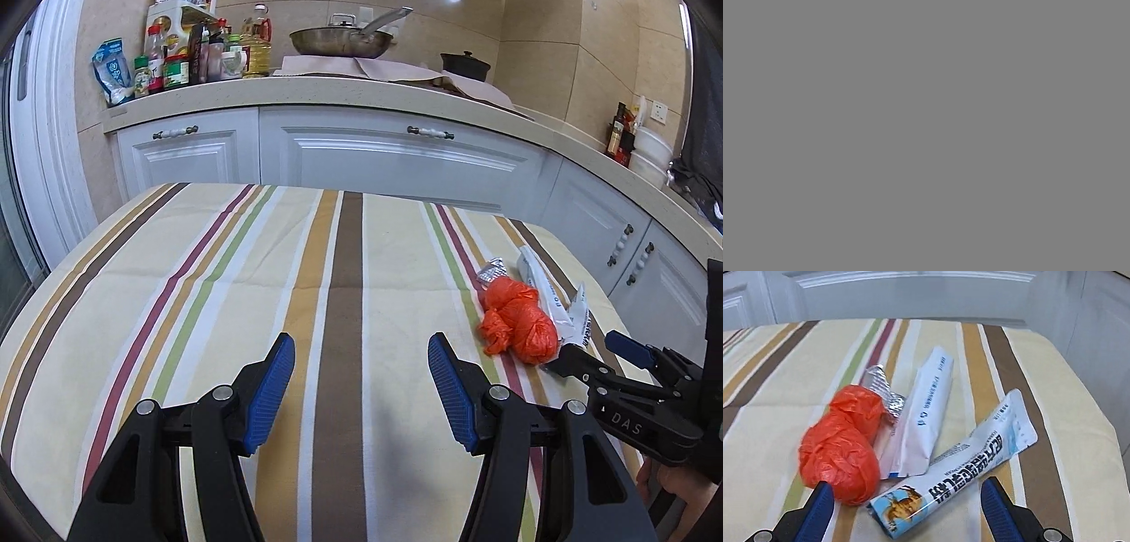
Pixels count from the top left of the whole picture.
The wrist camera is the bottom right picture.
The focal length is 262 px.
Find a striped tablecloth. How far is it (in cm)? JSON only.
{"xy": [733, 439], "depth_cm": 20.0}
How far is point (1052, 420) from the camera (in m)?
0.20
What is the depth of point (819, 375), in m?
0.27
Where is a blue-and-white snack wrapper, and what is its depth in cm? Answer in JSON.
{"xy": [945, 478], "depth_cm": 13.6}
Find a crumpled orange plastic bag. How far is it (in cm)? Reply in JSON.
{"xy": [839, 452], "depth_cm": 13.6}
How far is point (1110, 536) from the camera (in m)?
0.12
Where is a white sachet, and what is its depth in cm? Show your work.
Position in the image: (924, 418)
Endpoints: (902, 408), (941, 427)
Size in the image = √((941 − 902)² + (427 − 408)²) = 43 px
Actual size ≈ 2.9 cm
Depth = focal length × actual size / size in the image = 262 × 2.9 / 43 = 17.7 cm
